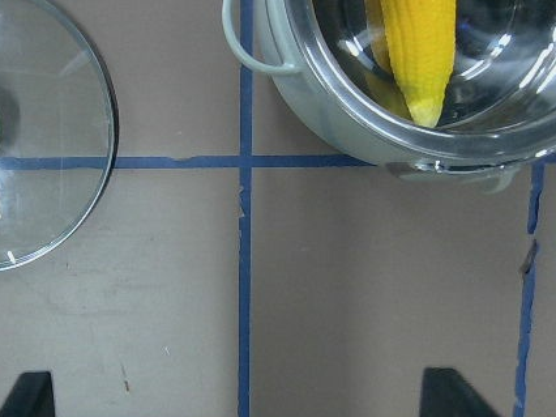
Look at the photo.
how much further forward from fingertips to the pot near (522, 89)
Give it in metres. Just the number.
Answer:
0.293
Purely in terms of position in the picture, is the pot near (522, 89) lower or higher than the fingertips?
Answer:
higher
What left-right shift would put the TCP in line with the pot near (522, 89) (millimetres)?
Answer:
212 to the right
